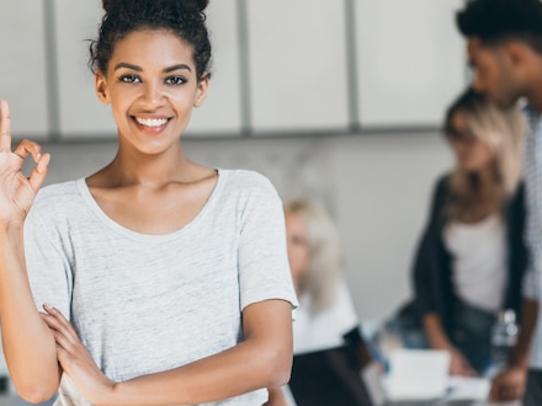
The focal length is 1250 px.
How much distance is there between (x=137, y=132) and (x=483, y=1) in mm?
1420

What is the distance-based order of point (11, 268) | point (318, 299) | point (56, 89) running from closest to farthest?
point (11, 268)
point (318, 299)
point (56, 89)

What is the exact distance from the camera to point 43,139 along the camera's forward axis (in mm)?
6055

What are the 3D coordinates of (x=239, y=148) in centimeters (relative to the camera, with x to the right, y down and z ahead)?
(-15, -26, 588)

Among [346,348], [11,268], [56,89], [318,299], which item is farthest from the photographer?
[56,89]

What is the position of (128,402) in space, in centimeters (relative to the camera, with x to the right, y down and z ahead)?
(-16, 22, 140)

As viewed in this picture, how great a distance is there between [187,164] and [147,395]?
11.9 inches

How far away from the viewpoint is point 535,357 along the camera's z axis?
8.48ft

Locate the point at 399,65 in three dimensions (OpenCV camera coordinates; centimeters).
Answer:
(54, -58, 525)

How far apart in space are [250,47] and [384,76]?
0.63m

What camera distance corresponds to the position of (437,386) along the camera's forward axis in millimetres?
3128

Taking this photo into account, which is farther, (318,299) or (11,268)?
(318,299)

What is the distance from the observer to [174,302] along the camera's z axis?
144cm

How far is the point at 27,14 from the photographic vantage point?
19.8ft

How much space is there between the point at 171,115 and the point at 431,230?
2878mm

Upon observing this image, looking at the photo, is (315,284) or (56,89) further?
(56,89)

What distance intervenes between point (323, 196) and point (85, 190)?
4291 mm

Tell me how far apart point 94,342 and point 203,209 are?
0.66 ft

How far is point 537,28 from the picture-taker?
8.74 ft

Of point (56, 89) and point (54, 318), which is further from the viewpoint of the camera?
point (56, 89)

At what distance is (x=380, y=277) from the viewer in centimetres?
566

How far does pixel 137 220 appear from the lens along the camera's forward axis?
1478mm

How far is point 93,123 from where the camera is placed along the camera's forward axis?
19.3 feet
